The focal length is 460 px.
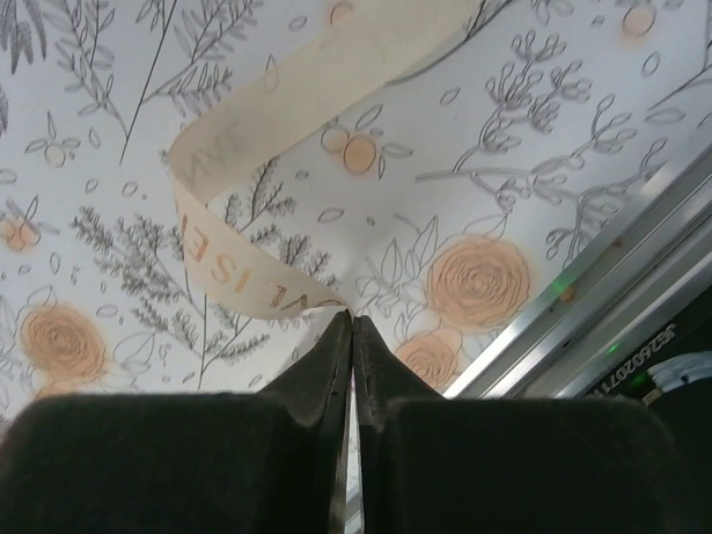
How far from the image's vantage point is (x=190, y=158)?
0.162 m

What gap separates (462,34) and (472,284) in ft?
0.282

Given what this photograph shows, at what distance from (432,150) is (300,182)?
0.156 feet

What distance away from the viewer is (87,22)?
0.149 metres

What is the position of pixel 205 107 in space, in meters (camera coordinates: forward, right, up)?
(0.156, -0.052, 0.055)

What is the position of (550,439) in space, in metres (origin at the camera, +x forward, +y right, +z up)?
(0.033, 0.014, -0.012)

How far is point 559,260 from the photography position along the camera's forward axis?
0.166 meters

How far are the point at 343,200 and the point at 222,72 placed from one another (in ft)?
0.193

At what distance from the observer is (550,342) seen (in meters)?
0.181

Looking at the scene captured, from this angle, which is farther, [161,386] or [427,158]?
[161,386]

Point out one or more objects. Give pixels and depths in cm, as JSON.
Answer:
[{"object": "ribbon", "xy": [286, 107], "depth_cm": 15.4}]

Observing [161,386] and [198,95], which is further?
[161,386]

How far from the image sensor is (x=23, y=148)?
168 mm

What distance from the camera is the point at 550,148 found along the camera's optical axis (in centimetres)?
15.1

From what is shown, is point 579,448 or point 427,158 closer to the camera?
point 579,448

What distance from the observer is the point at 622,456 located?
0.104 feet

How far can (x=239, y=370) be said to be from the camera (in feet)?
0.650

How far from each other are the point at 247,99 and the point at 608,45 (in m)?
0.116
